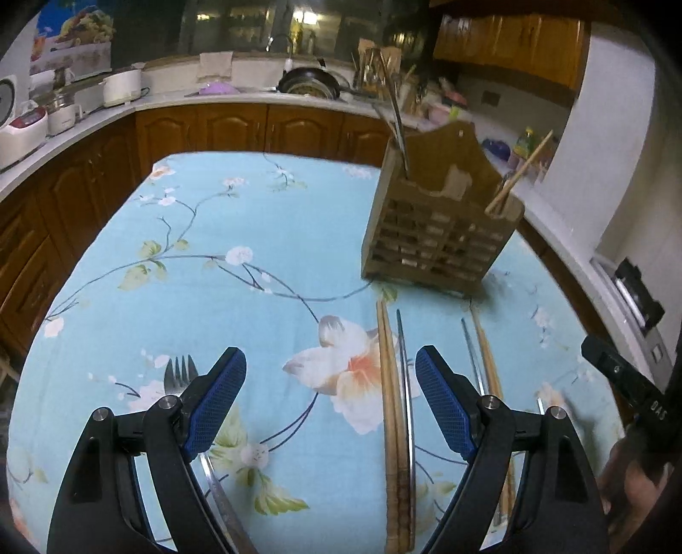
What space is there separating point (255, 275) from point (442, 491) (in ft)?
0.84

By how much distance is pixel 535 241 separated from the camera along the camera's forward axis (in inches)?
19.37

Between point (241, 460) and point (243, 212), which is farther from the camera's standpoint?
point (243, 212)

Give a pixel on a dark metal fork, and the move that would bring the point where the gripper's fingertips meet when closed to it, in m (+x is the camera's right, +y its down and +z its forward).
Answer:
(180,377), offset (-0.111, 0.039, 0.035)

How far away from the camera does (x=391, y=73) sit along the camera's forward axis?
1139mm

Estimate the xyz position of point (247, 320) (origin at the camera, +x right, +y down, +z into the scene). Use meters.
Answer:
(-0.070, 0.035, 0.218)

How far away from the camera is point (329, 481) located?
0.14m

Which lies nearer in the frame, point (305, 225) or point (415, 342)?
point (415, 342)

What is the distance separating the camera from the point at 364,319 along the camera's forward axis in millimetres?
243

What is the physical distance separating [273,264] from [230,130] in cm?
109.0

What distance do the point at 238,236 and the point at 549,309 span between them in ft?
1.55

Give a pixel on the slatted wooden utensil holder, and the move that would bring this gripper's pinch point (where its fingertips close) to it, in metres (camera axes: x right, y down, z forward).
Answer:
(439, 239), offset (0.109, -0.075, 0.110)

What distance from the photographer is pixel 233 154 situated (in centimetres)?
47.0

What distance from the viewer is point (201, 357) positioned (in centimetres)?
18.4

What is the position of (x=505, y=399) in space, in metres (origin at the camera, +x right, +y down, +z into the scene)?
(0.175, 0.118, 0.197)

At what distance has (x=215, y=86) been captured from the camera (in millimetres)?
1002

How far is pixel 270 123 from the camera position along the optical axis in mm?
1032

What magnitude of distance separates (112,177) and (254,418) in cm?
127.4

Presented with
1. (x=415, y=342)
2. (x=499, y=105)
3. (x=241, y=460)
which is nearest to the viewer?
(x=241, y=460)
